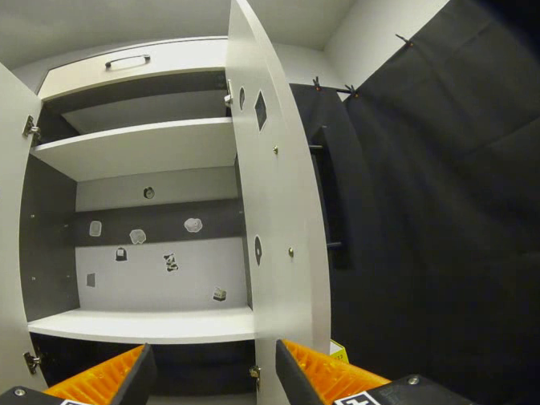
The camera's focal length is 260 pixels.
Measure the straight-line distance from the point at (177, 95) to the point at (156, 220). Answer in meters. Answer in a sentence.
distance from the point at (177, 95) to the point at (156, 220) is roughly 0.400m
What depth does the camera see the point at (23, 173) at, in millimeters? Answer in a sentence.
Along the camera's viewing axis, the point at (23, 173) is 353mm out.
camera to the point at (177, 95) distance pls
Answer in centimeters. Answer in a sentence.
The point at (177, 95) is at a depth of 57.7cm.
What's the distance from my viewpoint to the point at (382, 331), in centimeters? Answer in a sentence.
The camera is separated from the point at (382, 331) by 82.4cm.
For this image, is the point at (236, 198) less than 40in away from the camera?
yes
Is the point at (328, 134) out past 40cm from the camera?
yes
